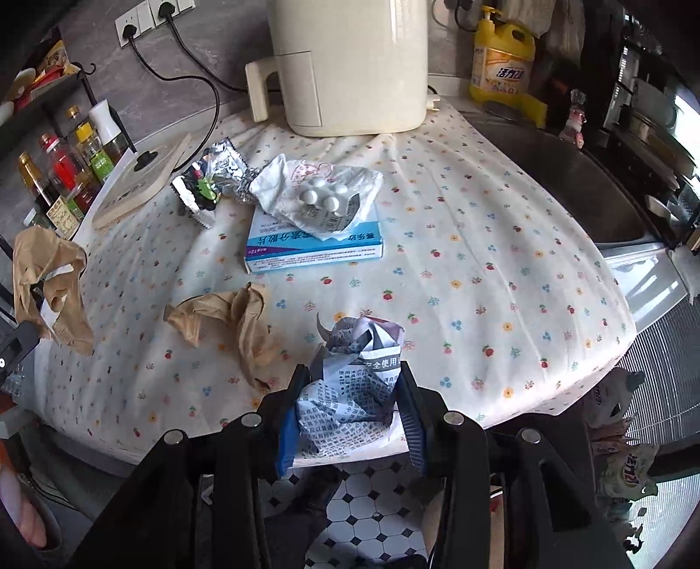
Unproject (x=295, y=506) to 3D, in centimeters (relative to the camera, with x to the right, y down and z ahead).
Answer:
(-19.8, 75.7, 76.1)

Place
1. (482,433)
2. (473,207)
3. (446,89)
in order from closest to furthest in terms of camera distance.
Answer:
(482,433), (473,207), (446,89)

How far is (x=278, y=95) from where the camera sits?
0.402 m

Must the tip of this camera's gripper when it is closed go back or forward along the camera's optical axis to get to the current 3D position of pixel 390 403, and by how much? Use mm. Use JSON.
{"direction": "back", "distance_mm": 26}

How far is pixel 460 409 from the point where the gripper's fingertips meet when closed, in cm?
7.3

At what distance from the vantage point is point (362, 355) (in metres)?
0.098

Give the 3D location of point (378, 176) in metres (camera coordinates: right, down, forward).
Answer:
(0.022, -0.095, 0.190)

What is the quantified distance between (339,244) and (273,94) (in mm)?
443

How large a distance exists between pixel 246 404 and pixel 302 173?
182 millimetres

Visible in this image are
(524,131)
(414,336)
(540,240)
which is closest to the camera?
(414,336)

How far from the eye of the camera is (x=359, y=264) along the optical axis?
204 millimetres

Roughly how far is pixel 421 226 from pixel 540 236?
0.115 metres

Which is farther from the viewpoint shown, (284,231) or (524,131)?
(524,131)

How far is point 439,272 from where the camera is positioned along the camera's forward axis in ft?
0.639

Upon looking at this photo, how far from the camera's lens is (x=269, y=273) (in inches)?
8.11

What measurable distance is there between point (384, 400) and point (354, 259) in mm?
125

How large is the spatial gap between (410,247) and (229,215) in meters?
0.186

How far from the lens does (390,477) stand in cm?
85.7

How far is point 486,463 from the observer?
0.182 ft

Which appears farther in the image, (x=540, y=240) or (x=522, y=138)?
(x=522, y=138)

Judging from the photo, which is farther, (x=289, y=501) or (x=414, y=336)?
(x=289, y=501)

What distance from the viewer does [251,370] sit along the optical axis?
0.165 meters

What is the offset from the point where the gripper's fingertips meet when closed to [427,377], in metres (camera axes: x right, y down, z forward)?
(0.046, 0.011, 0.027)

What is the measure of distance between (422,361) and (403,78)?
1.046 feet

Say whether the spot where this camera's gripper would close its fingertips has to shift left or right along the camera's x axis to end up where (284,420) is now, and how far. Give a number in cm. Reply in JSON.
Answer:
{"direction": "left", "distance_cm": 2.2}

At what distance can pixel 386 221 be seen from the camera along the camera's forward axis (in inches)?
8.88

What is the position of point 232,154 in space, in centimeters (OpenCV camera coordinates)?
(-12.5, -15.5, 23.7)
